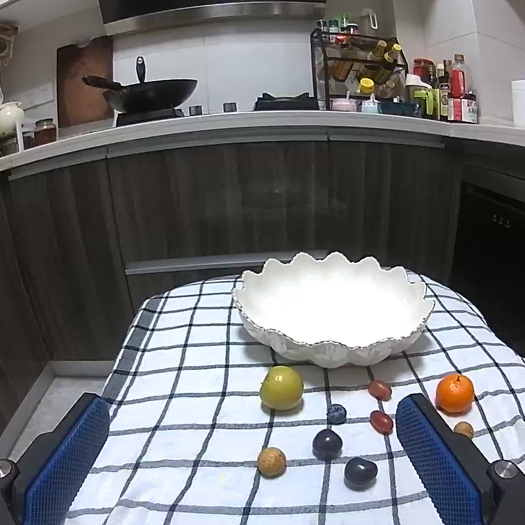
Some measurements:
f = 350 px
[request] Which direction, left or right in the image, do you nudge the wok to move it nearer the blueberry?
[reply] Right.
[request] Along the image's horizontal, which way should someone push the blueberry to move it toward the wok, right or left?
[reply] Left.
